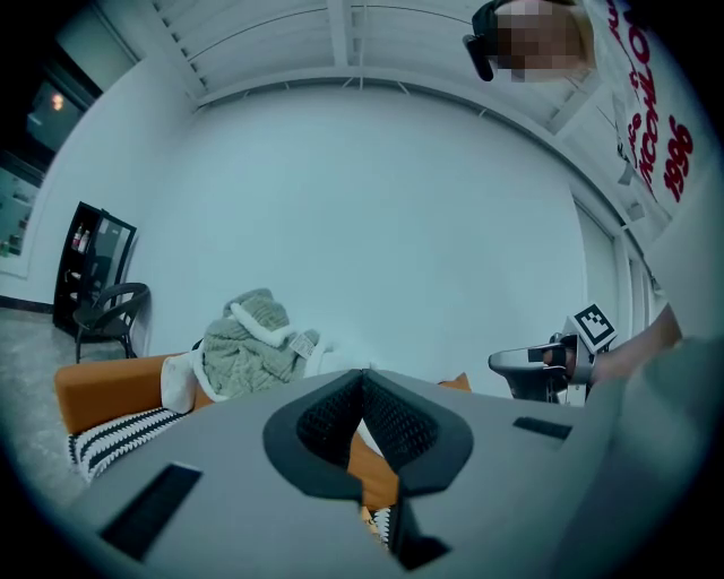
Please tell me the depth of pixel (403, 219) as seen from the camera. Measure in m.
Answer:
0.718 m
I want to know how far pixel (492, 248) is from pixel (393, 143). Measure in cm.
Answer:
79.0 cm
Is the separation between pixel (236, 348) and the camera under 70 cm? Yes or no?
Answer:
yes
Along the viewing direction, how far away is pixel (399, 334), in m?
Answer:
0.636 m
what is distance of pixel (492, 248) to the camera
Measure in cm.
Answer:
69.1 cm
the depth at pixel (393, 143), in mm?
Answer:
808 mm
